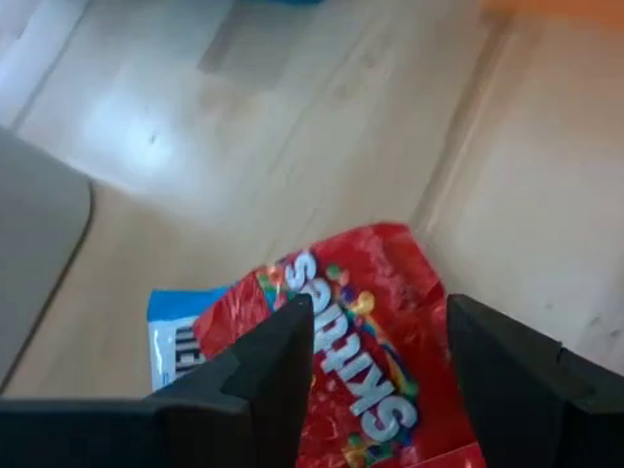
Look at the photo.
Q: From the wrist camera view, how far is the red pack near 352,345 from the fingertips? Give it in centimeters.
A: 1.5
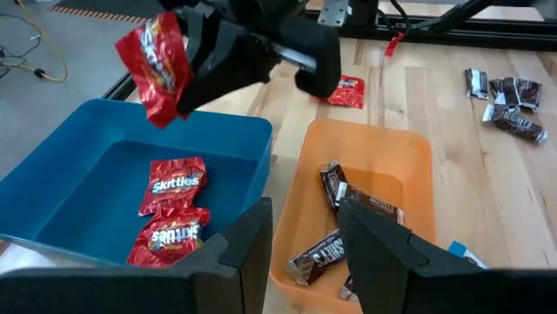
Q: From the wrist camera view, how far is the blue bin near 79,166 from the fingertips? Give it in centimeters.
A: 36.6
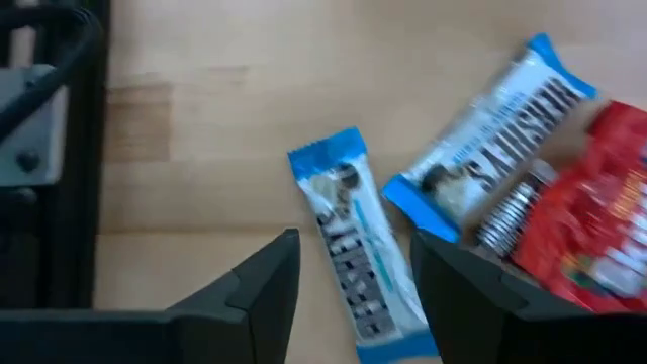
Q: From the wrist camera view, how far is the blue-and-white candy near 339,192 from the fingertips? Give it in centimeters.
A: 2.6
